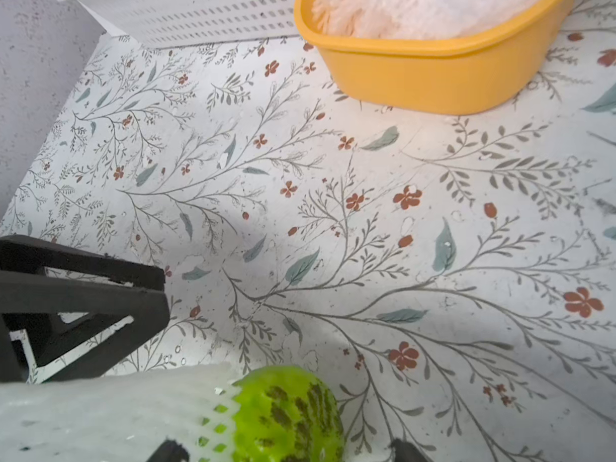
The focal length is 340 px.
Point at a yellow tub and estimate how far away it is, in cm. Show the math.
Location: (463, 75)
Edge pixels: (314, 45), (549, 45)
Size in pixels = 549 − 314 = 235 px
Physical size ≈ 13.2 cm
Depth = focal length × physical size / size in pixels = 340 × 13.2 / 235 = 19.1 cm
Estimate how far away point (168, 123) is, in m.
0.383
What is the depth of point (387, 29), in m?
0.198
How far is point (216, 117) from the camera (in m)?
0.347
